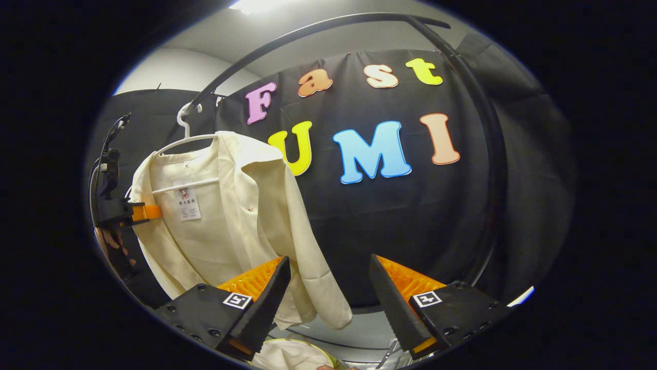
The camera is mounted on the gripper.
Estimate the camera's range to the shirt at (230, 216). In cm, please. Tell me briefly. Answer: That's 27.6 centimeters.
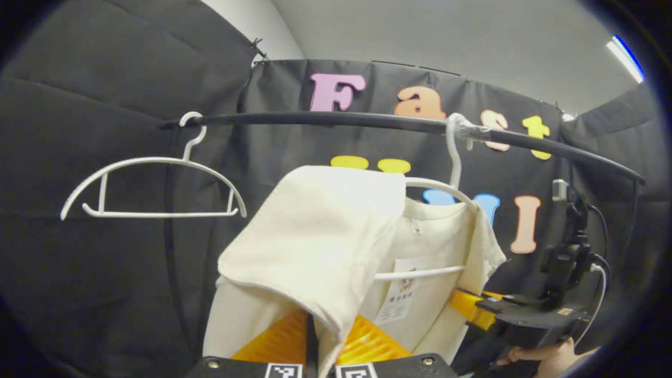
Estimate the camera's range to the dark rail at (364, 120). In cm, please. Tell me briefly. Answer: That's 29.7 centimeters.
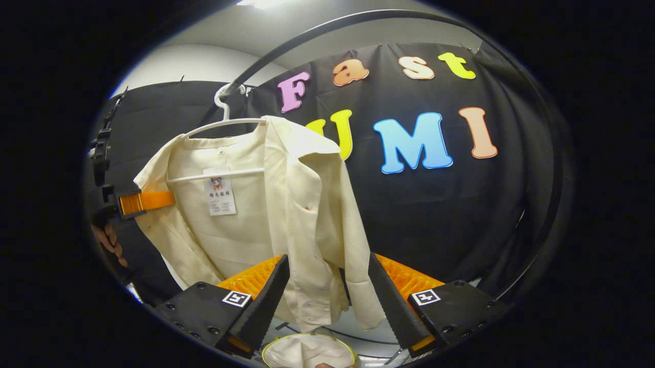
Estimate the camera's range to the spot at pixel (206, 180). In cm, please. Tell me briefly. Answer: That's 24.8 centimeters.
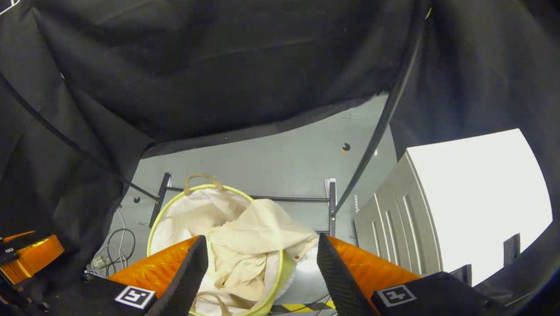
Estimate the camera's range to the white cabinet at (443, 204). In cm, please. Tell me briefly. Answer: That's 32.4 centimeters.
